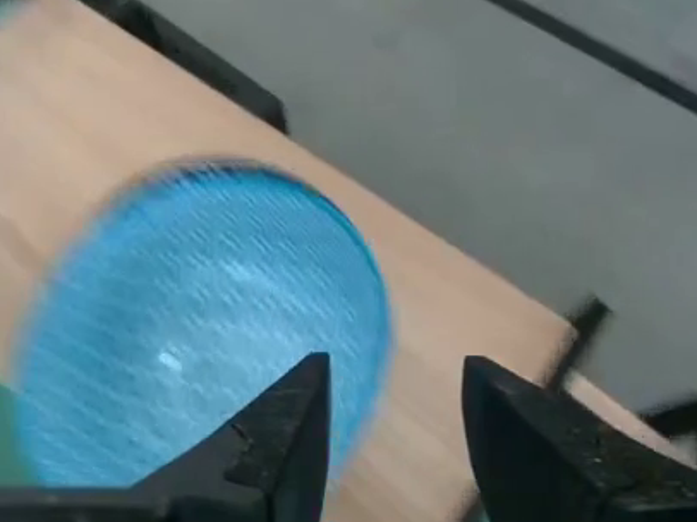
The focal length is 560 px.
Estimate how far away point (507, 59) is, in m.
1.636
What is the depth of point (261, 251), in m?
0.191
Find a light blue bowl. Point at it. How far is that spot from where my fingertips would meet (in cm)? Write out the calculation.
Where the fingertips would meet: at (405, 380), depth ≈ 10.9 cm
Light blue bowl: at (215, 280), depth ≈ 19.3 cm
Ahead = object depth − fingertip depth = 19.3 − 10.9 = 8.4 cm
Right of the fingertips ≈ -5.8 cm
Down from the fingertips ≈ -2.0 cm
Straight-line distance = √(ahead² + right² + down²) = √(8.4² + (-5.8)² + (-2.0)²) = 10.4 cm
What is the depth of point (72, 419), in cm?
16.5
